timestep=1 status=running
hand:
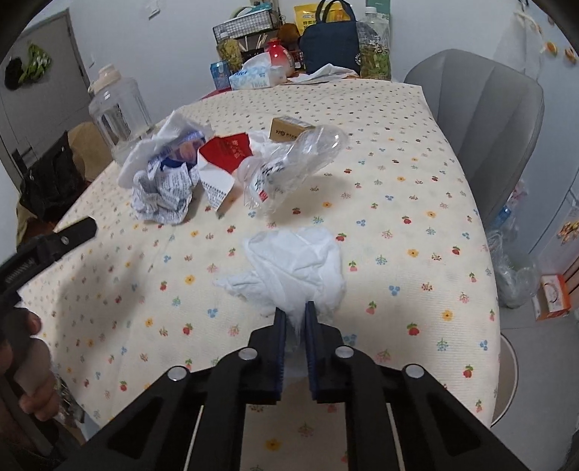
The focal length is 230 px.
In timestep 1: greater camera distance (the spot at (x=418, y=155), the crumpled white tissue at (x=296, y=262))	The spot at (x=418, y=155)
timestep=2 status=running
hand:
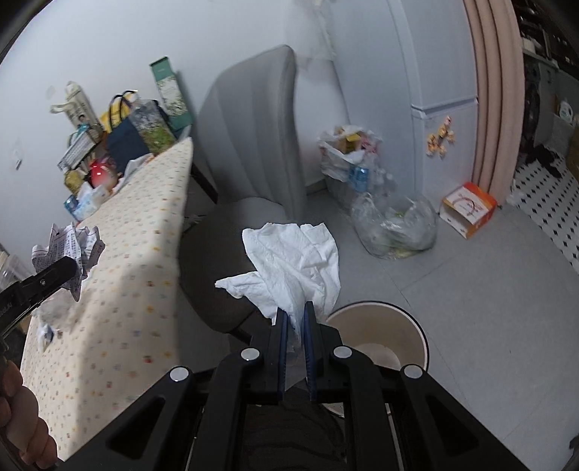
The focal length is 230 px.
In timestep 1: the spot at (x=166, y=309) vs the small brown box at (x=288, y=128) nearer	The spot at (x=166, y=309)
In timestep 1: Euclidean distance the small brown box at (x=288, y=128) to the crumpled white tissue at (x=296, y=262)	6.3 inches
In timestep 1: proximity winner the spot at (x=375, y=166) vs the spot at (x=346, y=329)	The spot at (x=346, y=329)
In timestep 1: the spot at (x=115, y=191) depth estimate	12.2 inches
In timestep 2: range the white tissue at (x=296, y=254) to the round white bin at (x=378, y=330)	18.4 inches
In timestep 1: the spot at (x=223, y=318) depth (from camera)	5.4 inches
